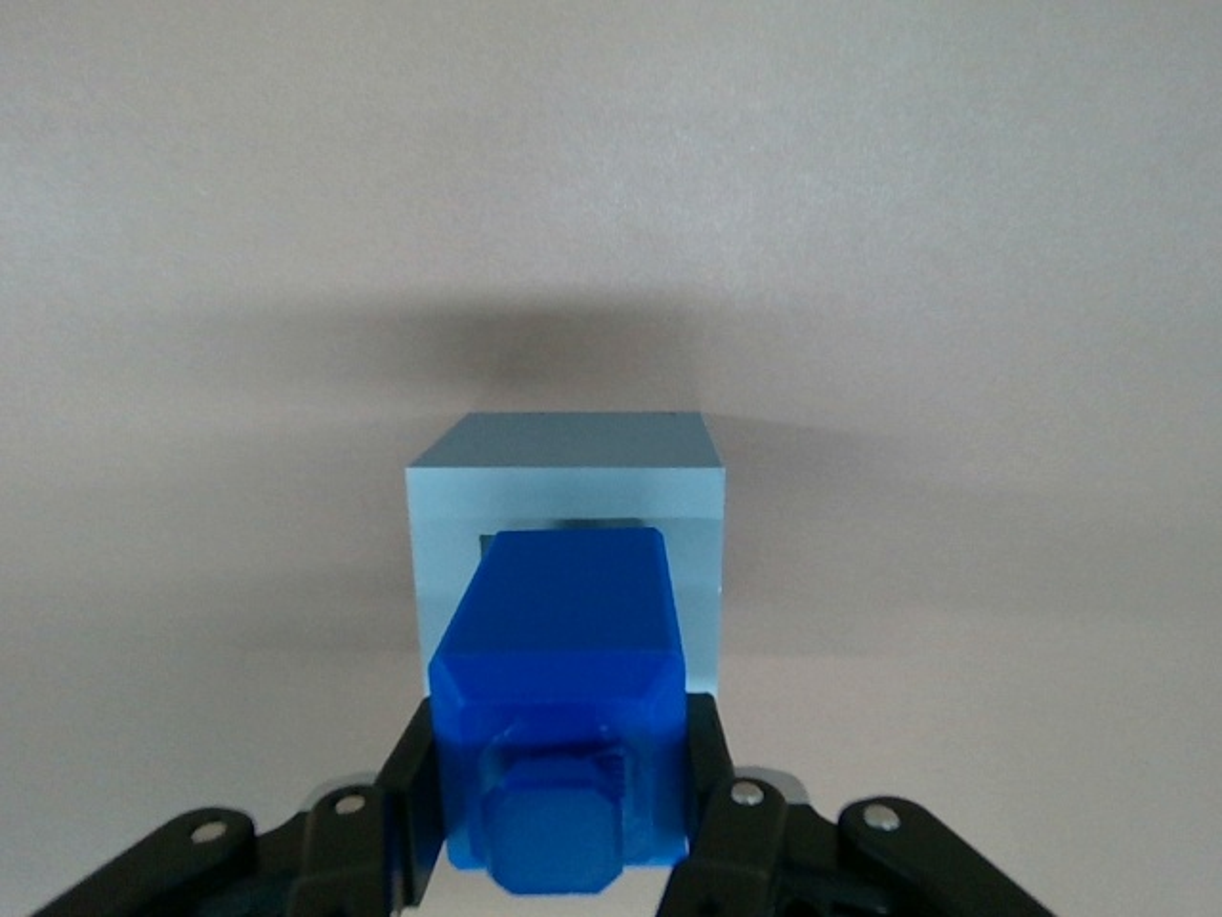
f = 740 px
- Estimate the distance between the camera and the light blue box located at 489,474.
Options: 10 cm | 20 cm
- 20 cm
